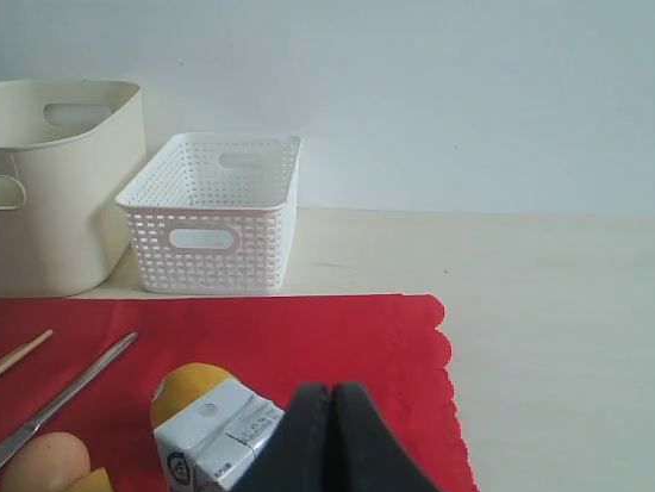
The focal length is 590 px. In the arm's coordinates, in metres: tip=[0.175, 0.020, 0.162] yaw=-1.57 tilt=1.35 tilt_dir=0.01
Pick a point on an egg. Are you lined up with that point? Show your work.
Egg: pixel (55, 459)
Spot straight below the gripper: below the picture
Gap right in the picture ≈ -0.146 m
Gap up in the picture ≈ 0.127 m
Picture right, in the arm's axes = (cos(yaw), sin(yaw)) = (cos(-1.57), sin(-1.57)) = (0.001, -1.000)
Picture up, in the arm's axes = (-sin(yaw), cos(yaw)) = (1.000, 0.001)
Move = gap right × picture right + gap up × picture up = -0.146 × (0.001, -1.000) + 0.127 × (1.000, 0.001) = (0.127, 0.146) m
Goal = tip + move = (0.175, 0.020) + (0.127, 0.146) = (0.302, 0.166) m
Distance to move = √(0.127² + 0.146²) = 0.194 m
Lined up (within 0.02 m)? 0.194 ≥ 0.02, so no
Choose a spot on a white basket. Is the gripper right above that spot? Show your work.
White basket: pixel (44, 151)
Spot straight below the gripper: below the picture
Gap right in the picture ≈ -0.214 m
Gap up in the picture ≈ 0.345 m
Picture right, in the arm's axes = (cos(yaw), sin(yaw)) = (cos(-1.57), sin(-1.57)) = (0.001, -1.000)
Picture up, in the arm's axes = (-sin(yaw), cos(yaw)) = (1.000, 0.001)
Move = gap right × picture right + gap up × picture up = -0.214 × (0.001, -1.000) + 0.345 × (1.000, 0.001) = (0.345, 0.214) m
Goal = tip + move = (0.175, 0.020) + (0.345, 0.214) = (0.520, 0.234) m
Distance to move = √(0.345² + 0.214²) = 0.406 m
Lined up (within 0.02 m)? 0.406 ≥ 0.02, so no
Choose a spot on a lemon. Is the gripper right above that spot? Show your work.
Lemon: pixel (192, 380)
Spot straight below the gripper: below the picture
Gap right in the picture ≈ -0.079 m
Gap up in the picture ≈ 0.168 m
Picture right, in the arm's axes = (cos(yaw), sin(yaw)) = (cos(-1.57), sin(-1.57)) = (0.001, -1.000)
Picture up, in the arm's axes = (-sin(yaw), cos(yaw)) = (1.000, 0.001)
Move = gap right × picture right + gap up × picture up = -0.079 × (0.001, -1.000) + 0.168 × (1.000, 0.001) = (0.168, 0.079) m
Goal = tip + move = (0.175, 0.020) + (0.168, 0.079) = (0.343, 0.099) m
Distance to move = √(0.168² + 0.079²) = 0.186 m
Lined up (within 0.02 m)? 0.186 ≥ 0.02, so no
